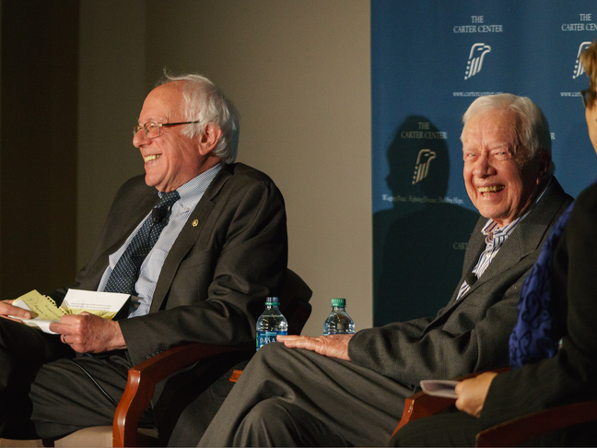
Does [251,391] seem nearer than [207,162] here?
Yes

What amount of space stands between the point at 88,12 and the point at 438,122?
3301 millimetres

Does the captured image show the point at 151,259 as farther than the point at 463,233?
No

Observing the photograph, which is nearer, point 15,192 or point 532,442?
point 532,442

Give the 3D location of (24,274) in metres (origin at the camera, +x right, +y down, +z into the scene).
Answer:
(-1.74, 0.32, 8.55)

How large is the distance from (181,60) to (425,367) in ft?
16.4

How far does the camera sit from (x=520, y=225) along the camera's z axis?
160 inches

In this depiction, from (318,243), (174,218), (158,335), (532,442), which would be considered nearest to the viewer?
(532,442)

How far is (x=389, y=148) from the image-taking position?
6.74 m

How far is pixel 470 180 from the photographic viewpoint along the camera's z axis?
4.57 m

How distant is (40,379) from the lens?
15.8ft

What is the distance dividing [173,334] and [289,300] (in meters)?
0.74

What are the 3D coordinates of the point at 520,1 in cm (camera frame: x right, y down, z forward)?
(104, -104, 631)

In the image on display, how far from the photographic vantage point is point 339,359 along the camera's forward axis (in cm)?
399

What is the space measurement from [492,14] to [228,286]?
2.26 meters

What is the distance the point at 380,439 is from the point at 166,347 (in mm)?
1078

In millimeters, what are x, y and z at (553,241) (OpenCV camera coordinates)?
(520, 35, 2742)

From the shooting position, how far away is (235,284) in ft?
16.0

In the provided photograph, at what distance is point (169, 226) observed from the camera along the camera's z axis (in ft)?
18.2

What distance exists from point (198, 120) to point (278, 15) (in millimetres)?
2274

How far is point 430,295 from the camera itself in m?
6.57

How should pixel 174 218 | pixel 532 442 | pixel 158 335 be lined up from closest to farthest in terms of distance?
1. pixel 532 442
2. pixel 158 335
3. pixel 174 218

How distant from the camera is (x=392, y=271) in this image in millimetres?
6754
